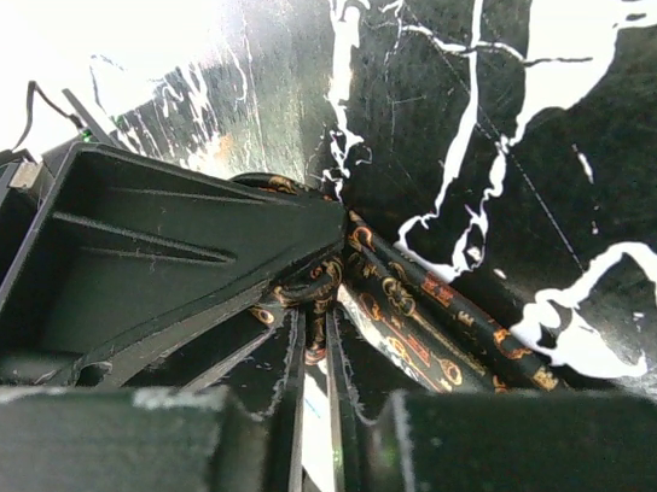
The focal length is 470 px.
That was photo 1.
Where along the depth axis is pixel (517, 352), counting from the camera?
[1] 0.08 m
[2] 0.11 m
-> [2] 0.11 m
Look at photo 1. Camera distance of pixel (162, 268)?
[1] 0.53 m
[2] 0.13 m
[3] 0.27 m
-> [2] 0.13 m
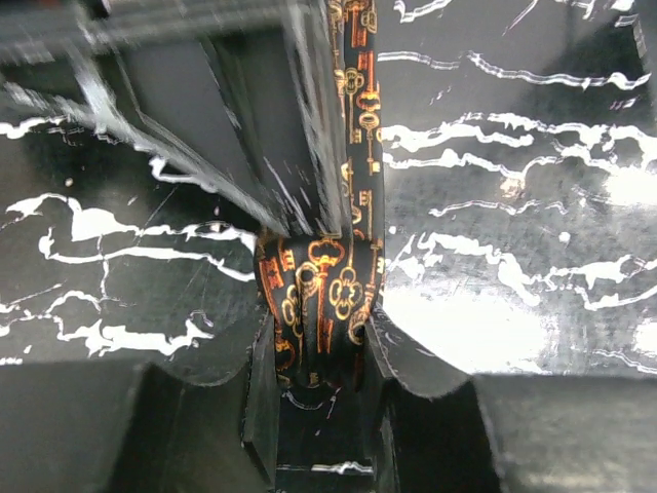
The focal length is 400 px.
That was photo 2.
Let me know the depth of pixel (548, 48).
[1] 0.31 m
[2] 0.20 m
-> [2] 0.20 m
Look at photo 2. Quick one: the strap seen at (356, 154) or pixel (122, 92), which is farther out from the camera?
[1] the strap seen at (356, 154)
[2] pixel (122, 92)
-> [1] the strap seen at (356, 154)
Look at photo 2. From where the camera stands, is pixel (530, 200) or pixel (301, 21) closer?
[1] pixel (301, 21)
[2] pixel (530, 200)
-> [1] pixel (301, 21)
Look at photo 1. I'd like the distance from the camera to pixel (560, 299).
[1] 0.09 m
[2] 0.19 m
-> [1] 0.09 m
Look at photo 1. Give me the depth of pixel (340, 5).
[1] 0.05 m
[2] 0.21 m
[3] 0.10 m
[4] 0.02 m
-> [3] 0.10 m
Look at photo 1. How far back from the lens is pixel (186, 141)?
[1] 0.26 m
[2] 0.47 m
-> [1] 0.26 m
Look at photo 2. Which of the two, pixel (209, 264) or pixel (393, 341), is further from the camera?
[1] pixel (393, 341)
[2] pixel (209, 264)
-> [2] pixel (209, 264)
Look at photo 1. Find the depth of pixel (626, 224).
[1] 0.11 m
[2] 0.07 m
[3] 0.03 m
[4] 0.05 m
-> [2] 0.07 m
